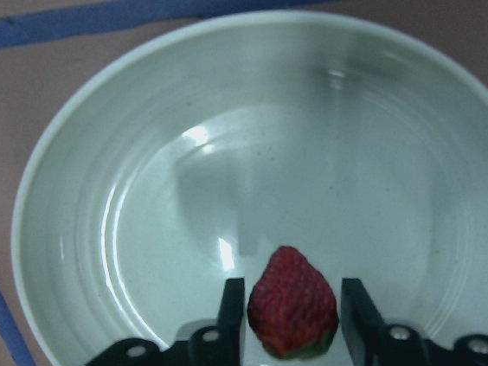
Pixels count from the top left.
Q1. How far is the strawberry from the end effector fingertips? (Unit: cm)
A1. 2.7 centimetres

